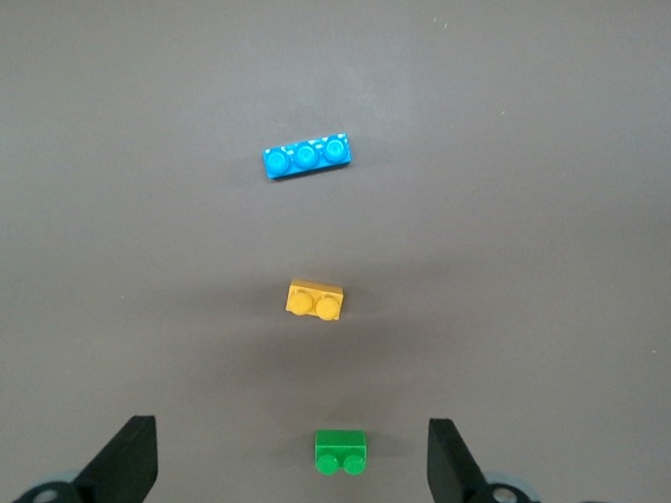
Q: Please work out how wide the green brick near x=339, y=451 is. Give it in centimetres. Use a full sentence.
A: The real width of the green brick near x=339, y=451 is roughly 6.4 cm.
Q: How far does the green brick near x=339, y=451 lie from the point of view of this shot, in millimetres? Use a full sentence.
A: The distance from the camera to the green brick near x=339, y=451 is 561 mm.
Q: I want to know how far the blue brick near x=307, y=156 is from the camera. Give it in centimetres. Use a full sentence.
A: Relative to the camera, the blue brick near x=307, y=156 sits at a depth of 49.6 cm.
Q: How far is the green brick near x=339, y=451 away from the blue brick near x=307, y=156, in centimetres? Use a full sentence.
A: The estimated distance from the blue brick near x=307, y=156 to the green brick near x=339, y=451 is 35.5 cm.
